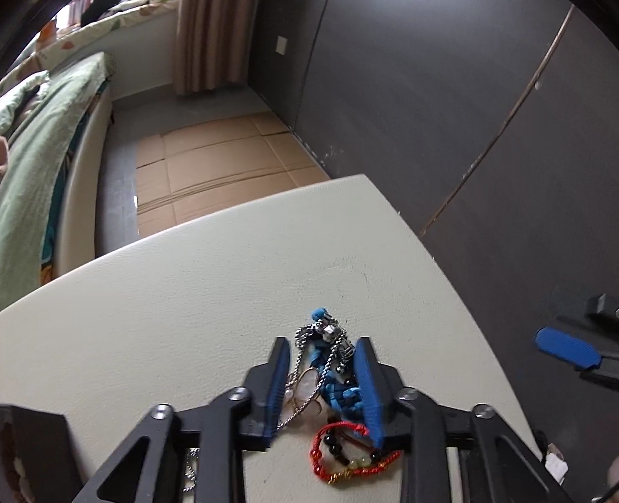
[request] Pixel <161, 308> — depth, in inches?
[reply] Depth: 6.1 inches.
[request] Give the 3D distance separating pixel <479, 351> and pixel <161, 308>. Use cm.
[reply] Close to 24.9 centimeters.
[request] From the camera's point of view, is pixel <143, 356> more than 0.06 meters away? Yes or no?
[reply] Yes
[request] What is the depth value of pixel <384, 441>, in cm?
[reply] The depth is 5.7 centimeters.
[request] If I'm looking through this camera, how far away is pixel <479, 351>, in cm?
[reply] Depth: 17.3 centimeters.
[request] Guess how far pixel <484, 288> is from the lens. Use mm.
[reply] Approximately 502 millimeters.
